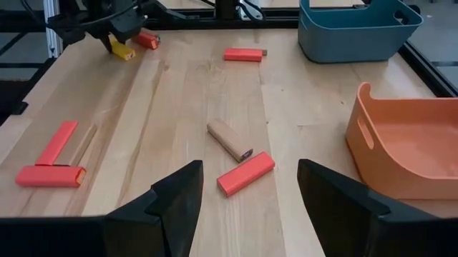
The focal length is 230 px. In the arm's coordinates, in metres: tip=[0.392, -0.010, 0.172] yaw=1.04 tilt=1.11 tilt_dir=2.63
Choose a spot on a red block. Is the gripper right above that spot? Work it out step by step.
Red block: pixel (46, 159)
Spot straight below the gripper: below the image
Gap right in the image ≈ -0.257 m
Gap up in the image ≈ 0.114 m
Image right, in the arm's axes = (cos(yaw), sin(yaw)) = (cos(1.04), sin(1.04)) = (0.506, 0.862)
Image up, in the arm's axes = (-sin(yaw), cos(yaw)) = (-0.862, 0.506)
Move = gap right × image right + gap up × image up = -0.257 × (0.506, 0.862) + 0.114 × (-0.862, 0.506) = (-0.228, -0.164) m
New position = tip + move = (0.392, -0.010) + (-0.228, -0.164) = (0.164, -0.174) m
Distance to move = √((-0.228)² + (-0.164)²) = 0.281 m
Lined up (within 0.02 m)? 0.281 ≥ 0.02, so no
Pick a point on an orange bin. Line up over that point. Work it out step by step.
Orange bin: pixel (403, 129)
Spot straight below the gripper: below the image
Gap right in the image ≈ 0.239 m
Gap up in the image ≈ 0.174 m
Image right, in the arm's axes = (cos(yaw), sin(yaw)) = (cos(1.04), sin(1.04)) = (0.506, 0.862)
Image up, in the arm's axes = (-sin(yaw), cos(yaw)) = (-0.862, 0.506)
Move = gap right × image right + gap up × image up = 0.239 × (0.506, 0.862) + 0.174 × (-0.862, 0.506) = (-0.029, 0.294) m
New position = tip + move = (0.392, -0.010) + (-0.029, 0.294) = (0.363, 0.284) m
Distance to move = √((-0.029)² + 0.294²) = 0.295 m
Lined up already (within 0.02 m)? 0.295 ≥ 0.02, so no
